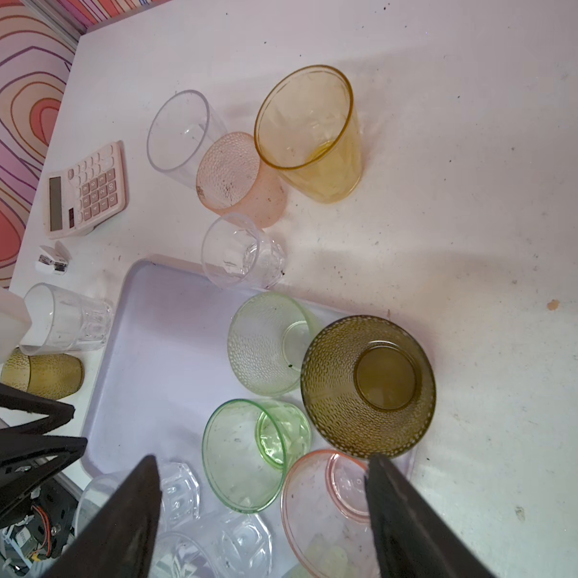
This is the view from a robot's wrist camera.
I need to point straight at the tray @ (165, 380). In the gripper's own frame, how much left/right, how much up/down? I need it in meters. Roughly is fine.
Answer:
Go 0.11 m to the left and 0.18 m down.
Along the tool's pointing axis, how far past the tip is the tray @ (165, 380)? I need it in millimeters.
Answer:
240 mm forward.
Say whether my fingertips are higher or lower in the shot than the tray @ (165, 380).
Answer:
In the shot, the fingertips appear lower than the tray @ (165, 380).
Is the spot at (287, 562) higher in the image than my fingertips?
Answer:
No.
